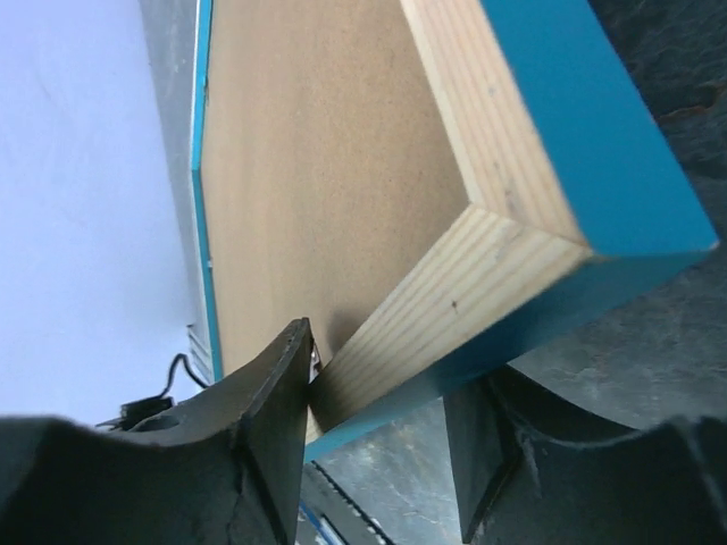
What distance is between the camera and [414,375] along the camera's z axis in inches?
3.43

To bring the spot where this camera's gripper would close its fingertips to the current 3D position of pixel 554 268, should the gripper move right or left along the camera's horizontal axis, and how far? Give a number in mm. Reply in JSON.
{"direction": "right", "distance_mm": 17}

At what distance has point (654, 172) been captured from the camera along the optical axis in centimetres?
6.1

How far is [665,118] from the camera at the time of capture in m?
0.117

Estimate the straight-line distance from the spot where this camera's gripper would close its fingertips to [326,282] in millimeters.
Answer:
34

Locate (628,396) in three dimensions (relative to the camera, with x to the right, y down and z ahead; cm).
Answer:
(7.8, 3.6, 13.9)

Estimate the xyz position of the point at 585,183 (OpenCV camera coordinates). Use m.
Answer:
(0.026, -0.011, 0.057)

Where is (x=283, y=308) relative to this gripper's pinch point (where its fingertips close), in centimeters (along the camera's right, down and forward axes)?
(-4.2, -0.1, 8.3)

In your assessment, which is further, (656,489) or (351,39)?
(351,39)

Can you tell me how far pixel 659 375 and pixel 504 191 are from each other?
10.0cm

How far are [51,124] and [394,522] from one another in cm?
77.9

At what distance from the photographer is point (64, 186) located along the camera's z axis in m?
0.781

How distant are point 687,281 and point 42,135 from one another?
881 millimetres

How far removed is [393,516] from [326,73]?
0.817 feet

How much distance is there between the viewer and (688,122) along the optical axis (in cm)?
11.3

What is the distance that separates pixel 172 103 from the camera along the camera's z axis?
2.140 feet

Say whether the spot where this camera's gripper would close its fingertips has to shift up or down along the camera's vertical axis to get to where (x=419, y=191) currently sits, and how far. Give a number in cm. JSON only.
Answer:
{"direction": "up", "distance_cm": 3.6}

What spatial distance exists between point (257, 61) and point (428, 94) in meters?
0.172

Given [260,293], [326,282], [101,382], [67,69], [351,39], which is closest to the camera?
[351,39]

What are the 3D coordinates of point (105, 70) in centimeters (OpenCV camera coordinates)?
(-40.8, -31.9, 79.0)

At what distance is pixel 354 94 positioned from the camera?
145mm

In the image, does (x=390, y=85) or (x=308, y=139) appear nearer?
(x=390, y=85)

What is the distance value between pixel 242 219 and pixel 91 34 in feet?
2.224

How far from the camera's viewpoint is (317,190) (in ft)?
0.583

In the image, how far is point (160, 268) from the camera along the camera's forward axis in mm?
859

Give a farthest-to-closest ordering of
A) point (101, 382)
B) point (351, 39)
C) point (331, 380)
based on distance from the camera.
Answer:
point (101, 382), point (351, 39), point (331, 380)

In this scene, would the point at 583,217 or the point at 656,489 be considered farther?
the point at 583,217
